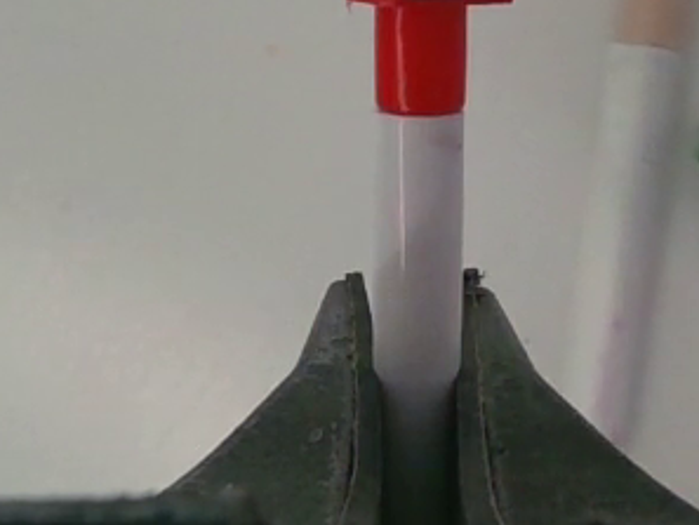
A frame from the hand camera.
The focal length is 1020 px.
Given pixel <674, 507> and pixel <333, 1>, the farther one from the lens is pixel <333, 1>.
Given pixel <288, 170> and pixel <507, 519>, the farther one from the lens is pixel <288, 170>.
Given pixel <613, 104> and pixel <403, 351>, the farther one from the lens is pixel <613, 104>.
